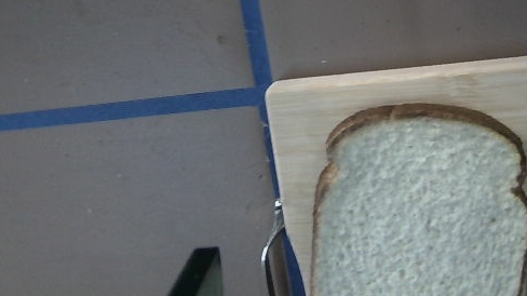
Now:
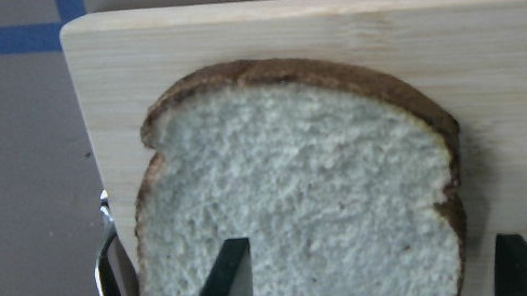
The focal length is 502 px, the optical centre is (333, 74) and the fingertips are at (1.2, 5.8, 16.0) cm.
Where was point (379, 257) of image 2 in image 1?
[475, 228]
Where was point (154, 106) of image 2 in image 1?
[336, 135]
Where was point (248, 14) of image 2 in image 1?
[388, 78]
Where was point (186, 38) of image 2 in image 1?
[349, 93]
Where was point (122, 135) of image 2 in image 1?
[299, 158]
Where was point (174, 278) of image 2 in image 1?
[335, 252]
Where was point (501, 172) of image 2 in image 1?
out of view
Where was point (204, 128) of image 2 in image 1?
[366, 147]
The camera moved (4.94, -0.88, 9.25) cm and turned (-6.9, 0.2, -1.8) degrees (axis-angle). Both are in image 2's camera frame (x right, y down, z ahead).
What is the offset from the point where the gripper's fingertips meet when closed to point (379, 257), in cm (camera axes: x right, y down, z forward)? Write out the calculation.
In image 1: (475, 228)
Lens distortion: small
Corrected for the turn = (475, 228) rotated by (6.9, -0.2, 1.8) degrees = (465, 168)
Shift in y = 168 - 257 = -89 px
Pixels from centre = 168 - 74 = 94 px
Depth = (focal length · move down - pixels from centre · move ahead) / shift = (502 · (-0.88) - 94 · 9.25) / (-89) = (-441.76 - 869.5) / (-89) = -1311.26 / (-89) = 14.7 cm
Right of the camera = (x - centre x) · depth / focal length = (379 - 333) · 14.7 / 502 = 1.3 cm
Down from the camera = (y - centre y) · depth / focal length = (257 - 74) · 14.7 / 502 = 5.4 cm
Offset = (right, down, depth) - fingertips = (1.3, 5.4, 14.7) - (1.2, 5.8, 16.0) = (0.1, -0.4, -1.3) cm
Is that point where the fingertips would close? yes
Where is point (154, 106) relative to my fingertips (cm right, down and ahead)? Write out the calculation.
In image 1: (336, 135)
Lens distortion: small
Corrected for the turn = (336, 135) rotated by (6.9, -0.2, 1.8) degrees = (333, 74)
Shift in x = 333 - 154 = 179 px
Pixels from centre = 333 - 333 = 0 px
Depth = (focal length · move right - pixels from centre · move ahead) / shift = (502 · 4.94 - 0 · 9.25) / 179 = (2479.88 - 0) / 179 = 2479.88 / 179 = 13.9 cm
Right of the camera = (x - centre x) · depth / focal length = (154 - 333) · 13.9 / 502 = -5.0 cm
Down from the camera = (y - centre y) · depth / focal length = (106 - 74) · 13.9 / 502 = 0.9 cm
Offset = (right, down, depth) - fingertips = (-5.0, 0.9, 13.9) - (1.2, 5.8, 16.0) = (-6.2, -4.9, -2.1) cm
Is that point where the fingertips would close? no
